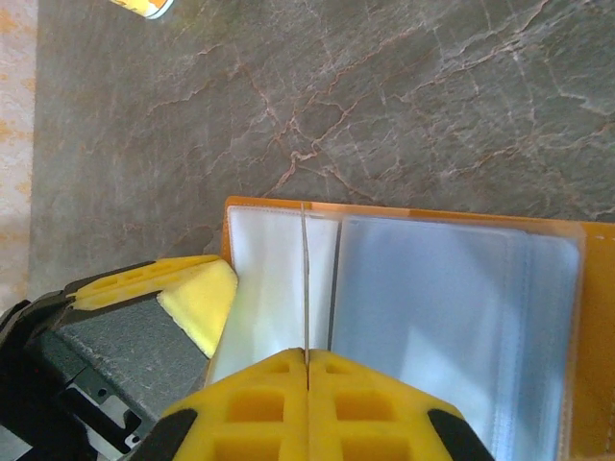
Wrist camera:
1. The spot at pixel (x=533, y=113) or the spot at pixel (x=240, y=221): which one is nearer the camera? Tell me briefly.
The closer one is the spot at pixel (x=533, y=113).
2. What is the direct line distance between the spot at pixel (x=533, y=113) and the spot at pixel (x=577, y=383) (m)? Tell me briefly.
Somewhere around 0.070 meters.
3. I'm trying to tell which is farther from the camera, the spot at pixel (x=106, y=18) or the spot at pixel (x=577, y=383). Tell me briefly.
The spot at pixel (x=106, y=18) lies farther out.
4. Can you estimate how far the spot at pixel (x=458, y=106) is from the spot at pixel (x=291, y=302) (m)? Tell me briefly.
Best guess: 0.094 meters.
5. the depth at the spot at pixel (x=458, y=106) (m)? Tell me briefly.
It's roughly 0.114 meters from the lens.
